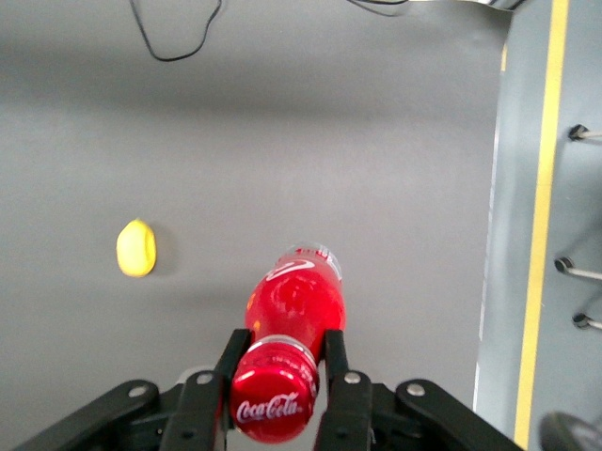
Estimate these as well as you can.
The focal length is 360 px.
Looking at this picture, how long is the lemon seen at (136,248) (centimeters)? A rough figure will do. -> About 9 cm.
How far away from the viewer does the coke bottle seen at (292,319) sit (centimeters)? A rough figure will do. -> About 15 cm.
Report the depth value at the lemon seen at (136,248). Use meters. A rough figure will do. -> About 0.55 m.
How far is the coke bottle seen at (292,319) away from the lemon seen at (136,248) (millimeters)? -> About 475 mm.
